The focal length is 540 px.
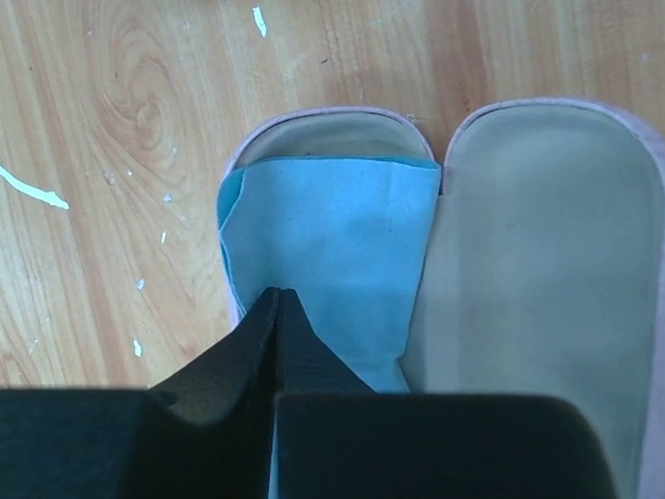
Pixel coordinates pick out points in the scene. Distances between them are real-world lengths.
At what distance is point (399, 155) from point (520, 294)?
0.053m

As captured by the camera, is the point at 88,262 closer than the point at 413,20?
No

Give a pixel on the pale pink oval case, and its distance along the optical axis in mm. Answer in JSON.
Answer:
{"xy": [553, 262], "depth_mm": 151}

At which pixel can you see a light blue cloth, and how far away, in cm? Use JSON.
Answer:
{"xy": [339, 224], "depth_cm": 14.7}

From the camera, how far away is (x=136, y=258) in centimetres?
19.0

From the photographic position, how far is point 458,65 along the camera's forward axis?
15.1 centimetres

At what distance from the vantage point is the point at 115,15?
16.8cm

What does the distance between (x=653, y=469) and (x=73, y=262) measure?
7.49 inches

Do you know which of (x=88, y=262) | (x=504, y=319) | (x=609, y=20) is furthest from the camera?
(x=88, y=262)

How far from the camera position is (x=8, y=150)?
190 millimetres

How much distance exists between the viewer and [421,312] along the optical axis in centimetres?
16.5

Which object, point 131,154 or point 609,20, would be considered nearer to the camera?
point 609,20

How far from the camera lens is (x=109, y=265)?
0.194 meters

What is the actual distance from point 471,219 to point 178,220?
0.097m

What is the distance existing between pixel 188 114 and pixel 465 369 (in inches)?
4.68

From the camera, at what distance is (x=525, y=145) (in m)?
0.142

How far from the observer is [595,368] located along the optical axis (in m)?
0.151

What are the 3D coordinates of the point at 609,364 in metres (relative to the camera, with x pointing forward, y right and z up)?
(0.147, 0.073, -0.030)

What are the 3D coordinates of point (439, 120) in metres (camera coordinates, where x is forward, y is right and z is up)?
(0.156, 0.031, 0.037)
